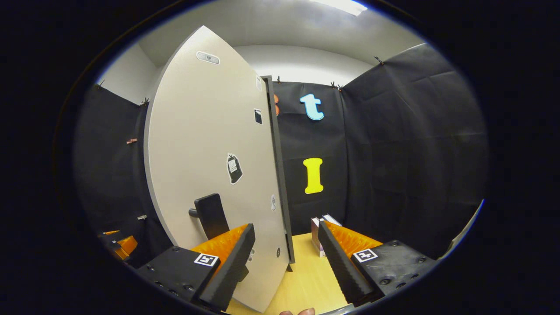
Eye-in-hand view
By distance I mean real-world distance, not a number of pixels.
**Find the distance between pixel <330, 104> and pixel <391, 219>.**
112.2cm

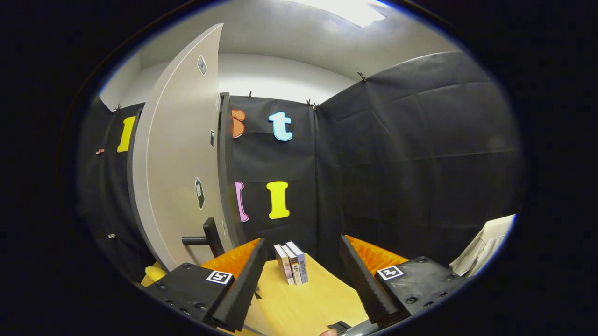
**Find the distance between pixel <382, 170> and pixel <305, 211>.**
68.5cm

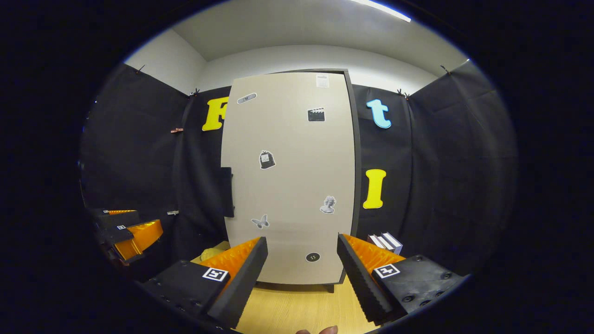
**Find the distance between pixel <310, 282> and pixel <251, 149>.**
53.9cm

